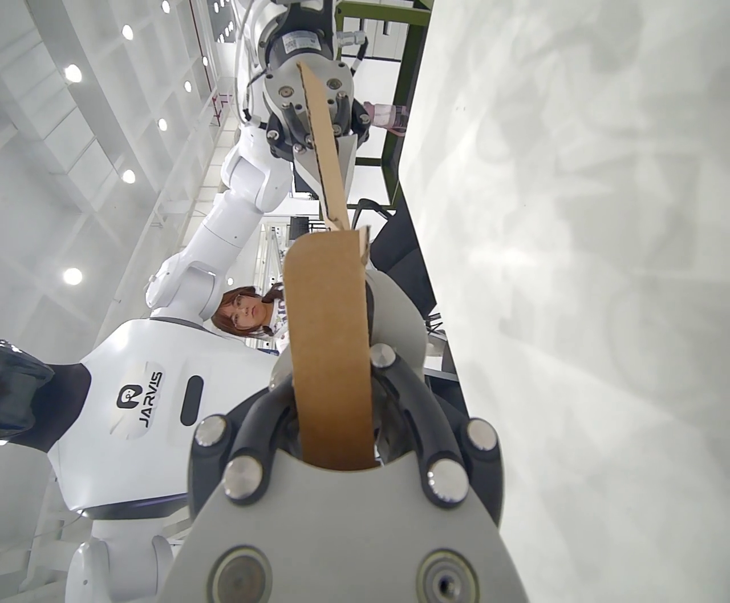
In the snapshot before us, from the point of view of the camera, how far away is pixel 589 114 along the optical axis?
0.19m

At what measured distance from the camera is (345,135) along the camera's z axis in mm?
208

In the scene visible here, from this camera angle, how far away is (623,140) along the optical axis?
16.9cm

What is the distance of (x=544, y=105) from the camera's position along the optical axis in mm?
230

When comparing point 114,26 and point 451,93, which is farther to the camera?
point 114,26

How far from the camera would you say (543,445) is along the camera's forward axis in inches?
9.88

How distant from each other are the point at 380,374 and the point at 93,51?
18.871 ft

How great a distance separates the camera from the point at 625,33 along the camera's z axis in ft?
0.51

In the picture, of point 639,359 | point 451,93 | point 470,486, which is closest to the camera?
point 470,486

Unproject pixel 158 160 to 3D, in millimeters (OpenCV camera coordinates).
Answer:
(-3680, -2181, 4623)

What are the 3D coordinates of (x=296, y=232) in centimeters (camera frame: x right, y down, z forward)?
(-136.6, -104.0, 547.4)

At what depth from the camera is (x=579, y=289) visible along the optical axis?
21.1 cm

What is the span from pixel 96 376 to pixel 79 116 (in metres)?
5.28

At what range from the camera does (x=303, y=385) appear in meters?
0.08

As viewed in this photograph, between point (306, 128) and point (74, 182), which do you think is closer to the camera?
point (306, 128)

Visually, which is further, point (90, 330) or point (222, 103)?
point (222, 103)

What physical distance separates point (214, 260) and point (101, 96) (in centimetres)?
520.7

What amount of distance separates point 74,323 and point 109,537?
4958 millimetres

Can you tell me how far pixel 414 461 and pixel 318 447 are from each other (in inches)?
1.33

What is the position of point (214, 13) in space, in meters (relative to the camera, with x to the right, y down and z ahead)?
(-2.800, -4.959, 4.622)

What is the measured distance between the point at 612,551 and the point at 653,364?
151mm

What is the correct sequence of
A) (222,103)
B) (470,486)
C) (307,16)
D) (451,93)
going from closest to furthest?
(470,486) < (307,16) < (451,93) < (222,103)

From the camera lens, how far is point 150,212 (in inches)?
179.10
